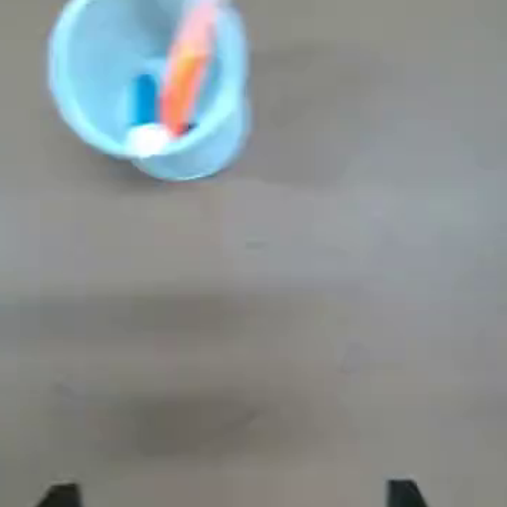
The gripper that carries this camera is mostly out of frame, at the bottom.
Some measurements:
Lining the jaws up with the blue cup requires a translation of 0.075 m to the left and 0.173 m up.
